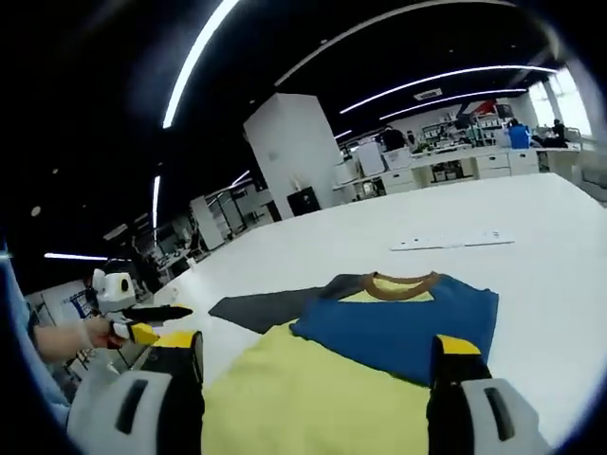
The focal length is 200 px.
Question: I'd like to know which is nearer the camera: the spot at pixel column 381, row 168 or the spot at pixel column 294, row 135.
Answer: The spot at pixel column 381, row 168 is closer.

Question: Depth estimate for the spot at pixel column 469, row 296, please.
Answer: The camera is 0.21 meters from the spot at pixel column 469, row 296.

Question: From where the camera stands, is the spot at pixel column 445, row 211 or the spot at pixel column 254, row 147 closer?
Answer: That would be the spot at pixel column 445, row 211.

Question: I'm trying to tell which is farther from the camera, the spot at pixel column 346, row 364 or the spot at pixel column 358, row 173.
Answer: Looks like the spot at pixel column 358, row 173.

